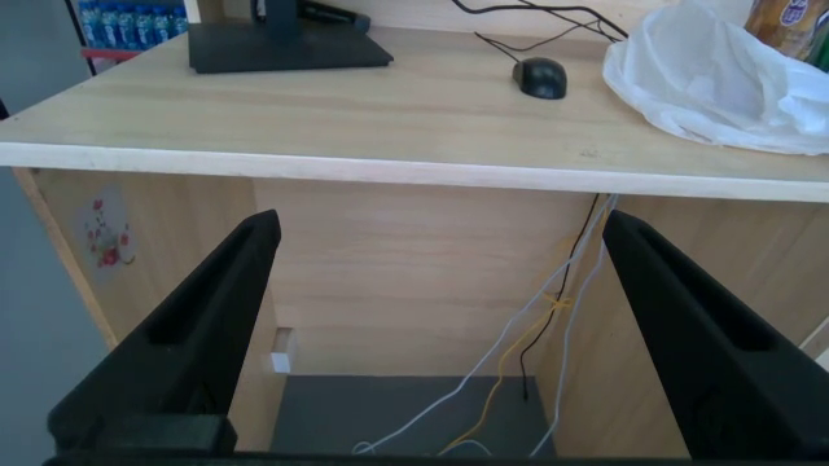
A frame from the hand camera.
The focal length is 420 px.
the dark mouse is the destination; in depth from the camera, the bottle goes closer
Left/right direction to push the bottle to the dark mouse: right.
